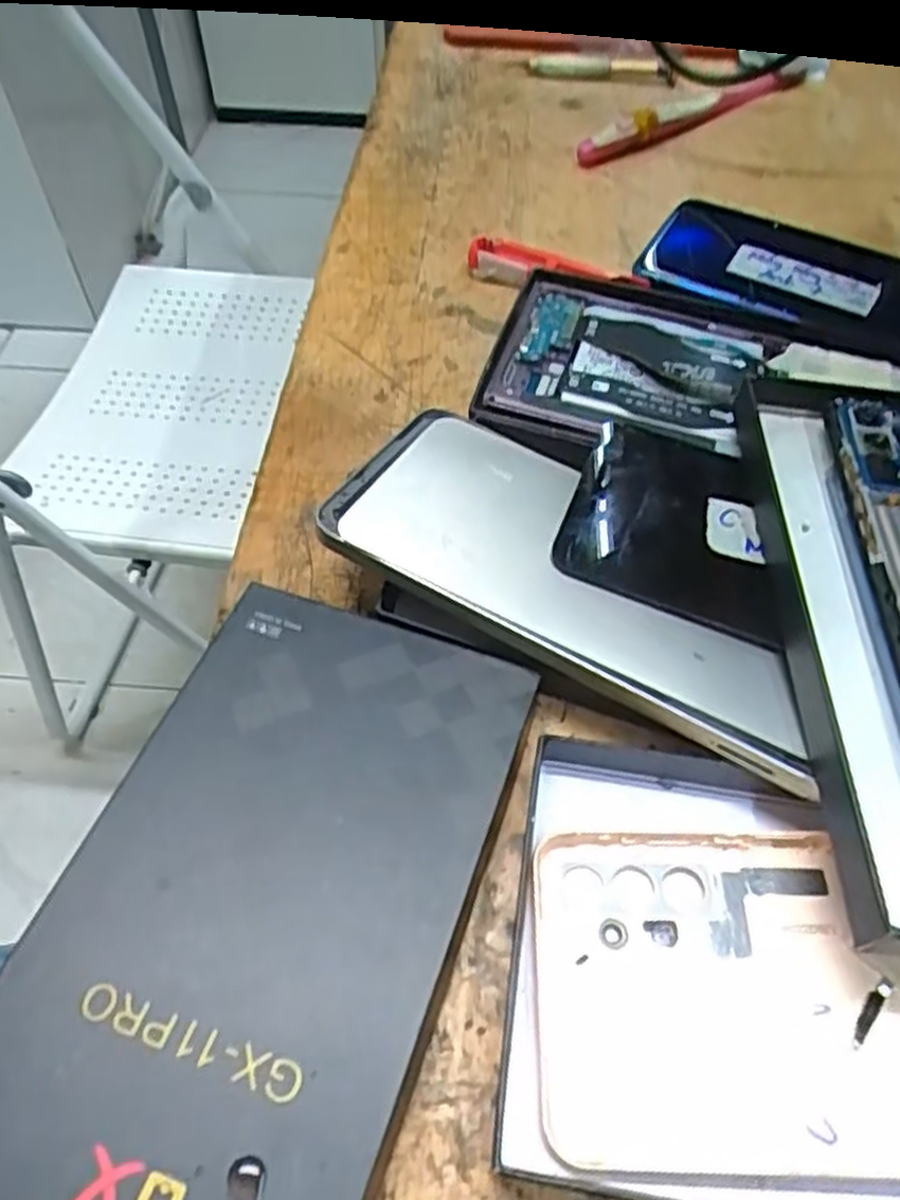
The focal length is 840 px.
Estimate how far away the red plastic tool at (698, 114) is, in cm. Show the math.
Edges: (576, 159), (786, 70)
True size across the view ≈ 11.7 cm
Size in pixels = √((786 - 576)² + (159 - 70)²) = 228 px
Distance = focal length × true size / size in pixels = 840 × 11.7 / 228 = 43.1 cm
